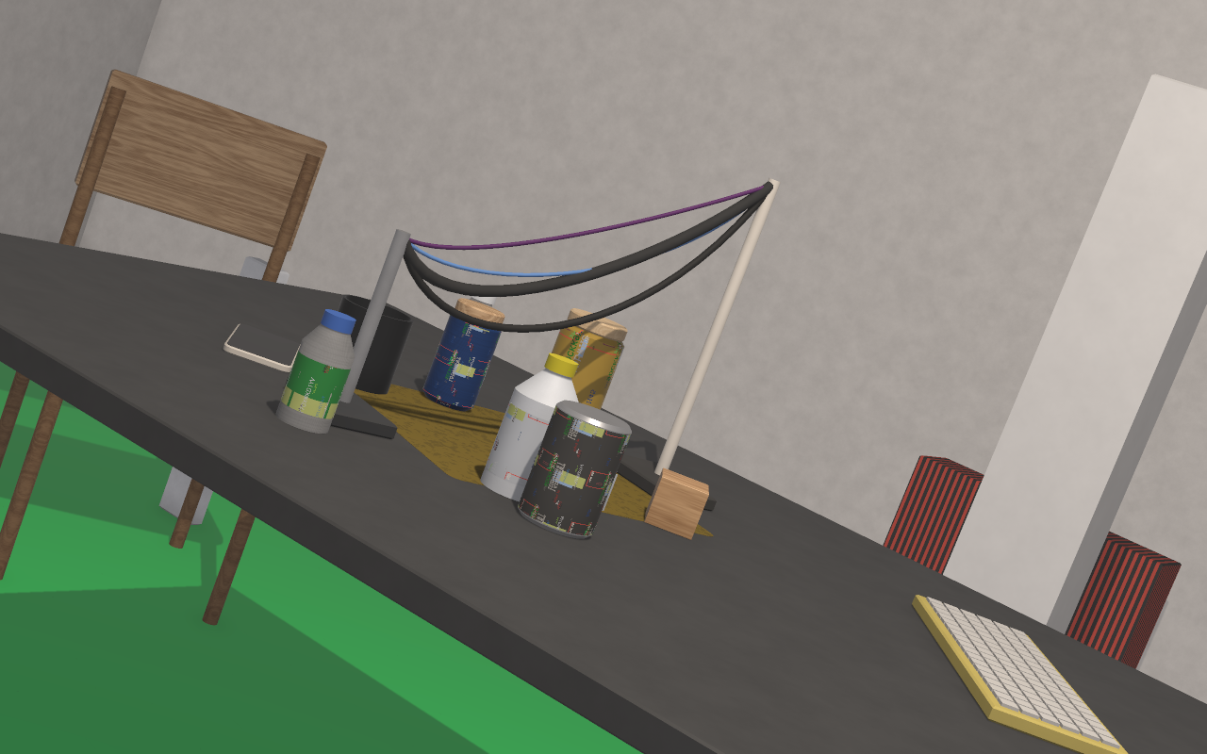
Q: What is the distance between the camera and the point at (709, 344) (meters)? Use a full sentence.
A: The distance from the camera to the point at (709, 344) comes out to 1.93m.
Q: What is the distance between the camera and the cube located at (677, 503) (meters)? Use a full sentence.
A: The distance from the camera to the cube located at (677, 503) comes out to 1.75m.
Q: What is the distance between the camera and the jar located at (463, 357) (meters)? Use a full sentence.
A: The distance from the camera to the jar located at (463, 357) comes out to 1.94m.
